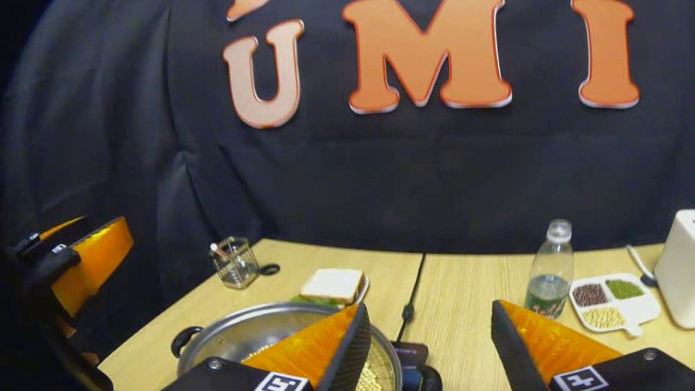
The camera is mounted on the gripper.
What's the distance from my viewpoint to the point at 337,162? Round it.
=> 71 centimeters
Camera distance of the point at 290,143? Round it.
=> 73 centimeters
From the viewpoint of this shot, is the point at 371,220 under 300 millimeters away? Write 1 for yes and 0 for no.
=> 0
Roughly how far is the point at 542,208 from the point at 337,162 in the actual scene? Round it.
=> 50 centimeters
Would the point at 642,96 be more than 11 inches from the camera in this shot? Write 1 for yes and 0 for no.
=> 1
